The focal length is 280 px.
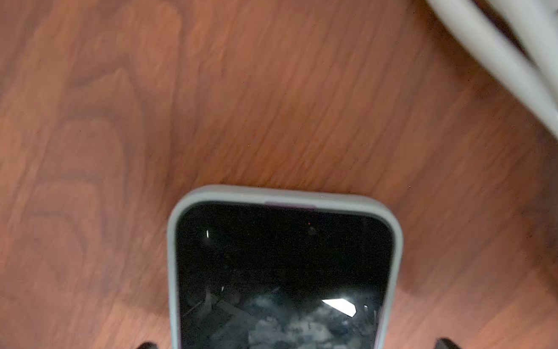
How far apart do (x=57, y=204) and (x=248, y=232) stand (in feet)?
0.209

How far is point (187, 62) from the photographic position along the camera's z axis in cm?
8.7

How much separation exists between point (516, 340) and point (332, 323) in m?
0.084

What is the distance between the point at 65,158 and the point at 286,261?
7.6 cm

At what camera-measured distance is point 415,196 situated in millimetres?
96

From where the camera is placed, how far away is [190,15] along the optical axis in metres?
0.084

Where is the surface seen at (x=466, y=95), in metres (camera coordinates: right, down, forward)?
(0.060, -0.024, 0.087)

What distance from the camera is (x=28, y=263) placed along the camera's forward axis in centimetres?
10.5

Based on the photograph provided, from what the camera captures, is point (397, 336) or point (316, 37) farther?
point (397, 336)

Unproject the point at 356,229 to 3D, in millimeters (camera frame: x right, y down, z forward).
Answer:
(25, 17, 90)

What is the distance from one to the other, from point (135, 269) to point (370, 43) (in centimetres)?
10.6

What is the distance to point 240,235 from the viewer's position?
91mm

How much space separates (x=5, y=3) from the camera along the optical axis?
8.5cm

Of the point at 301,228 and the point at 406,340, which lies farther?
the point at 406,340

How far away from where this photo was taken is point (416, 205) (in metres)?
0.097

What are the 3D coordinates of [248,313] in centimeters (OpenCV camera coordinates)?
(-1.0, 4.6, 9.9)

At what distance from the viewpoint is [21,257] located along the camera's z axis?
104 mm

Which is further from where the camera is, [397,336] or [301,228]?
[397,336]

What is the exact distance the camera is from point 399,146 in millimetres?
92

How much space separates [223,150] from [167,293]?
55 mm
